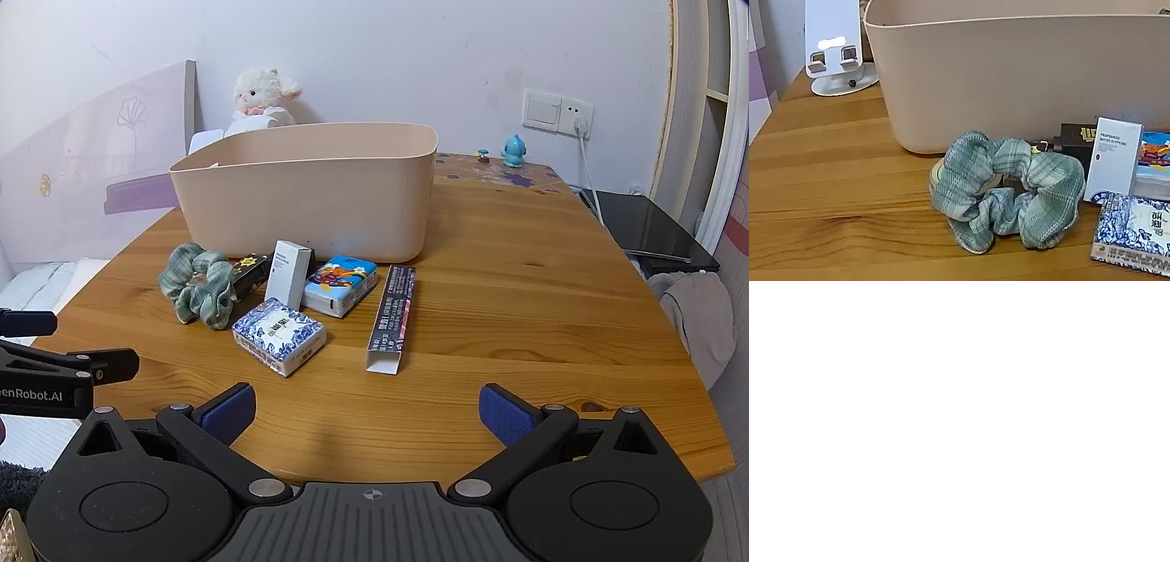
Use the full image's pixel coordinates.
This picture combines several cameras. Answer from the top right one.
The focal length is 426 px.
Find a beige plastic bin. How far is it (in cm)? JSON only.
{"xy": [1042, 55], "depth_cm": 29.1}
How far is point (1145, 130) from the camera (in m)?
0.35
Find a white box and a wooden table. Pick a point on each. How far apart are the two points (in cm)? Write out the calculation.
White box: pixel (1114, 161), depth ≈ 28.3 cm
Wooden table: pixel (849, 226), depth ≈ 30.1 cm
Gap in the image plane ≈ 19.4 cm
Depth gap = 30.1 − 28.3 = 1.8 cm
Total distance = √(gap in the image plane² + depth gap²) = √(19.4² + 1.8²) = 19.5 cm
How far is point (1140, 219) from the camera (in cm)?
25.6
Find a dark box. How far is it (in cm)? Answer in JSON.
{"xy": [1079, 141], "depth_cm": 31.1}
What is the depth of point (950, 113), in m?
0.32
